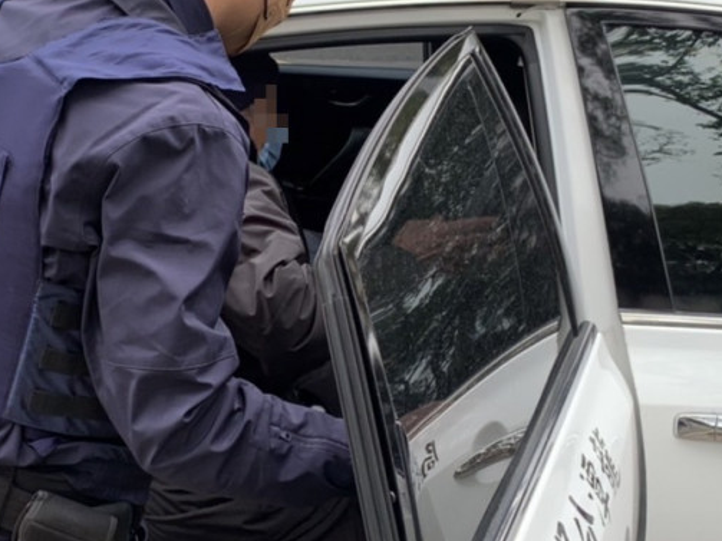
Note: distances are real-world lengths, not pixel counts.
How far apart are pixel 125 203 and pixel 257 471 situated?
314mm

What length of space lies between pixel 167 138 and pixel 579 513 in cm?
64

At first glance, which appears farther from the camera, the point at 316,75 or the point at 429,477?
the point at 316,75

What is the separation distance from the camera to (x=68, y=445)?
1384mm

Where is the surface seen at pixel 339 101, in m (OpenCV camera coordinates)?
(-0.05, -0.36, 2.80)

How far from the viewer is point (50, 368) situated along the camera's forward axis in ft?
4.38

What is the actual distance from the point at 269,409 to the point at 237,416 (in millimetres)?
54

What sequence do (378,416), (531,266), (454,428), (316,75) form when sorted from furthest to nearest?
(316,75)
(531,266)
(454,428)
(378,416)

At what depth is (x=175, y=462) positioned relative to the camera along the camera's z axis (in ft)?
4.22

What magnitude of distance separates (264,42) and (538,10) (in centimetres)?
41

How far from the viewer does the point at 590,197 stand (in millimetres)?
1985

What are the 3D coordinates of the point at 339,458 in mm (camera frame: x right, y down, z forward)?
(-24, 201, 1410)

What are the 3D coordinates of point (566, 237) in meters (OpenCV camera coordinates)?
(0.30, -0.05, 1.96)

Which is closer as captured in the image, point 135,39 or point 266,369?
point 135,39

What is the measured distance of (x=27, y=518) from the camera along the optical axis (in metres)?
1.35

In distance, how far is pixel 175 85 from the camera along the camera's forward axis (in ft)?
4.17

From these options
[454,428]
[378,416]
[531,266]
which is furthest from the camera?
[531,266]

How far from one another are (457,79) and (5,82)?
0.58 meters

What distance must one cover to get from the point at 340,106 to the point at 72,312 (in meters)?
1.54

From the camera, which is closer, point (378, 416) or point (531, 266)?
point (378, 416)

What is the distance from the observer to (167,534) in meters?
1.74

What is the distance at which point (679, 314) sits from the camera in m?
1.98

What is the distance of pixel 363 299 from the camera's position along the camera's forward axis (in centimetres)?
124
